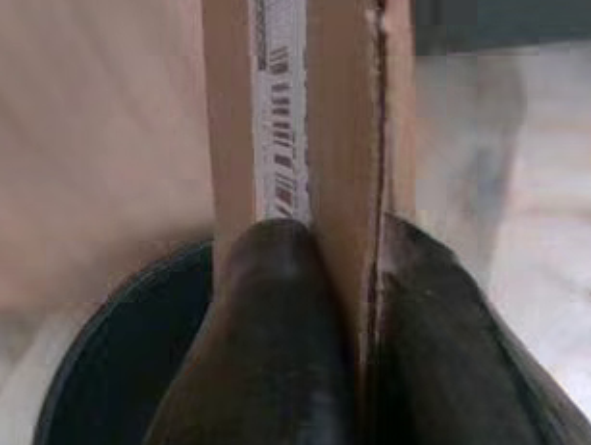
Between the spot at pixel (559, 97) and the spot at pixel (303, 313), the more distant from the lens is the spot at pixel (559, 97).
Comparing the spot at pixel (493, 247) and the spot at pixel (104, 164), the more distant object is the spot at pixel (493, 247).
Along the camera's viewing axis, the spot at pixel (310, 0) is 99 mm out.
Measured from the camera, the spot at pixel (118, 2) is 368 mm away.
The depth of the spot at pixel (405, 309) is 67 mm.
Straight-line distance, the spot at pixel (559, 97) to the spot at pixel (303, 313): 848 mm.
